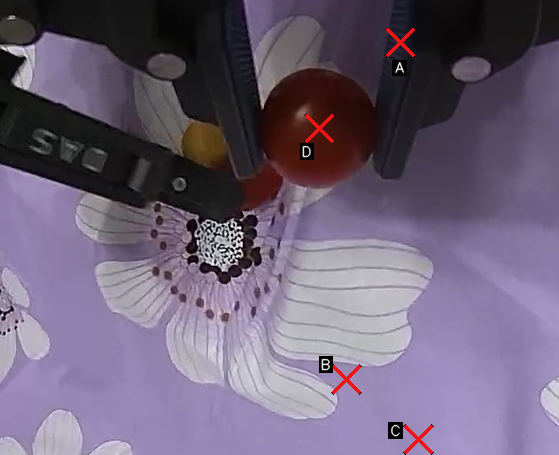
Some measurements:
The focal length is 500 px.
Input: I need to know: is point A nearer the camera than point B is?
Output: Yes.
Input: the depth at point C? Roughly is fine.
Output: About 243 mm.
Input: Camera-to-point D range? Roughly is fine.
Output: About 117 mm.
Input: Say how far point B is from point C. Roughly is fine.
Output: About 53 mm.
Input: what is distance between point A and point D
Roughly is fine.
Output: About 36 mm.
